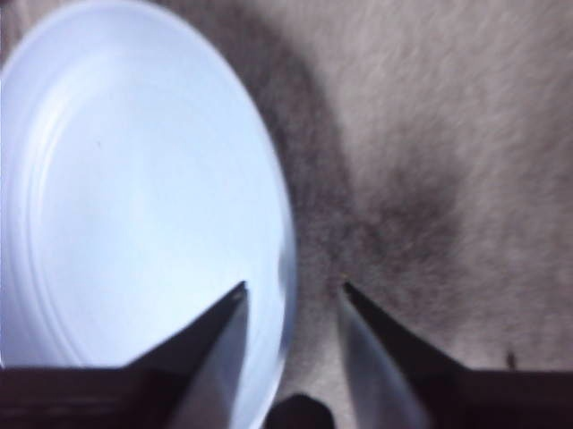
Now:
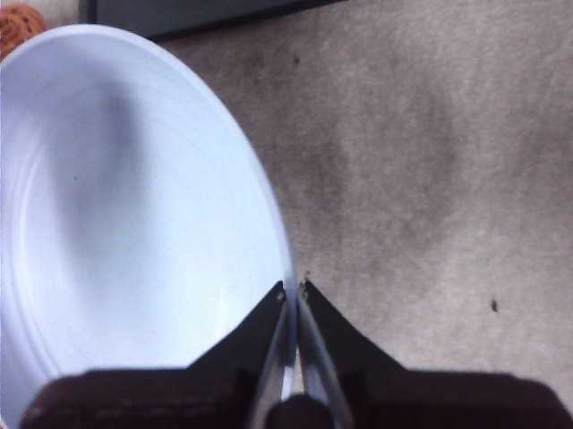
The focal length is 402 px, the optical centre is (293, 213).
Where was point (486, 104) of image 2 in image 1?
[495, 31]
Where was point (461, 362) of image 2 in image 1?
out of view
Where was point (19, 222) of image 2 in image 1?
out of view
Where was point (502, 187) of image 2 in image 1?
[523, 169]
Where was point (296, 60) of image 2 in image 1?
out of view
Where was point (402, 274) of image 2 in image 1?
hidden
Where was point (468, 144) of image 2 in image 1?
[467, 100]
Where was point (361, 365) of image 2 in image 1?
on the gripper
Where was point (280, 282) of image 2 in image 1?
on the gripper
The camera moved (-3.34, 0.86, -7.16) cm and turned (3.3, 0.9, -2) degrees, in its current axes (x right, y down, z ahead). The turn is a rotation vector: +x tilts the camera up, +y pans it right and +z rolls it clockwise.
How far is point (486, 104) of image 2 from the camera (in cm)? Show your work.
Match in image 1: (495, 31)
Lens distortion: small
With the camera's turn undone = (495, 31) rotated by (-3.3, -0.9, 2) degrees = (488, 66)
Disparity in y = 66 - 104 = -38 px
Pixels from centre = 66 - 213 = -147 px
Depth = (focal length * move down - pixels from centre * move ahead) / disparity = (402 * 0.86 - (-147) * (-7.16)) / (-38) = (345.72 - 1052.52) / (-38) = -706.8 / (-38) = 18.6 cm
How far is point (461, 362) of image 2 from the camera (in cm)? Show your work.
Match in image 1: out of view, so can't triangulate
Estimated depth: about 19.3 cm
